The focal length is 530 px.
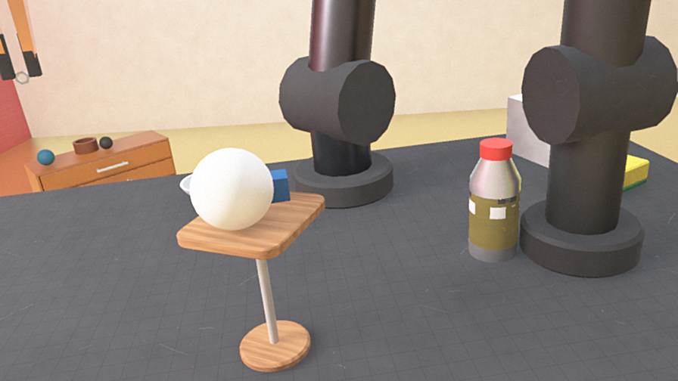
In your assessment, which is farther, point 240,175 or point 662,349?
point 662,349

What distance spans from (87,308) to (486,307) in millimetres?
384

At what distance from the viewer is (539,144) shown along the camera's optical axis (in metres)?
0.753

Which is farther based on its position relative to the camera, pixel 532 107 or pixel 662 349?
pixel 532 107

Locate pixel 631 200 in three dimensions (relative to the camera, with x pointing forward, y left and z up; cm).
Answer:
(63.5, -35.0, -1.2)

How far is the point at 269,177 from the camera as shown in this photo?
364mm

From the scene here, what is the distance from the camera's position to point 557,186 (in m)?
0.505

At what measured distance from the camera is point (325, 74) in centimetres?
64.0

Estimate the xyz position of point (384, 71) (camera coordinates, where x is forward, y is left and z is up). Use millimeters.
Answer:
(657, -56, 148)

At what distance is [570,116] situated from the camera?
17.54 inches

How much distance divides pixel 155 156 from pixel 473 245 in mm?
2093

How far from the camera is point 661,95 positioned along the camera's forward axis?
1.466 feet

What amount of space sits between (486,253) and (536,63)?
190mm

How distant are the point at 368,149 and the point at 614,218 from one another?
0.309 meters

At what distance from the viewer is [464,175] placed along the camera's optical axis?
74.8 centimetres

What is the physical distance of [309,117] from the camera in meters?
0.665

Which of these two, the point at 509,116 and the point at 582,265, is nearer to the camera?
the point at 582,265
